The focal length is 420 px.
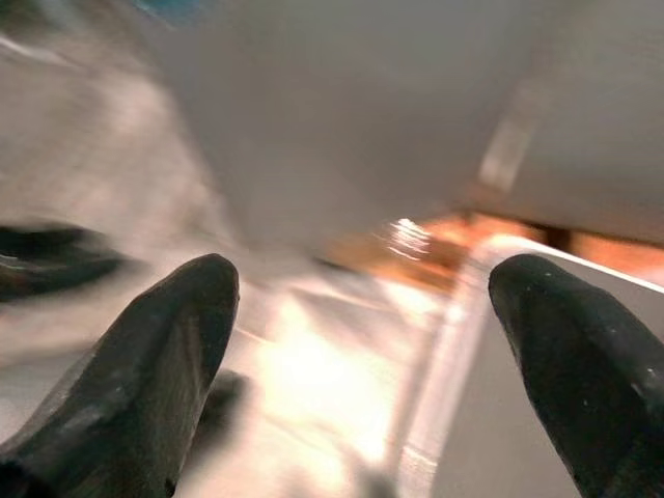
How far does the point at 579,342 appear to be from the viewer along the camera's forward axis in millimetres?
70

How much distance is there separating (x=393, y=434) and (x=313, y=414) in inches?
6.20

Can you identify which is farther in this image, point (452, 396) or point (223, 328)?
point (452, 396)

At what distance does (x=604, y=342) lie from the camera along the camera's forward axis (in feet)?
0.213

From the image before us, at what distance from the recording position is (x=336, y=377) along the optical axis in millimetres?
848

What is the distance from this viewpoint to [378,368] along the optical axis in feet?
2.787

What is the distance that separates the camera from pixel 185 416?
0.242 ft

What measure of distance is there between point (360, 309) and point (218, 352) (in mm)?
833

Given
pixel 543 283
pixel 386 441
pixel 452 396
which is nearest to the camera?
pixel 543 283

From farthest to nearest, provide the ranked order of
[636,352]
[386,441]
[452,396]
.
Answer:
1. [386,441]
2. [452,396]
3. [636,352]

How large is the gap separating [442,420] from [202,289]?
0.413m

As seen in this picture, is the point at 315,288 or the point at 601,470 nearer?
the point at 601,470

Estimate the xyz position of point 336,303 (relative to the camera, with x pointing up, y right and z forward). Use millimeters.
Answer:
(-128, 3, 922)

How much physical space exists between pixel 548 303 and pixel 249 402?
845mm

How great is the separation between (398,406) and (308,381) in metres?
0.185

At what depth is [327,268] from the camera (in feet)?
3.169

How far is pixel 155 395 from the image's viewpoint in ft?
0.202

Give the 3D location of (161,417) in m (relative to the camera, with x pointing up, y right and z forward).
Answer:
(-0.027, -0.027, 0.064)

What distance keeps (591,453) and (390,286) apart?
86.8cm

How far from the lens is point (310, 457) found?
0.782 metres

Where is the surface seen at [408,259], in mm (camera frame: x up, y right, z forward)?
(-33, 166, 955)

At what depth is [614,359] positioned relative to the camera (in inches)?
2.46

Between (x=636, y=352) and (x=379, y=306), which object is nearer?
(x=636, y=352)
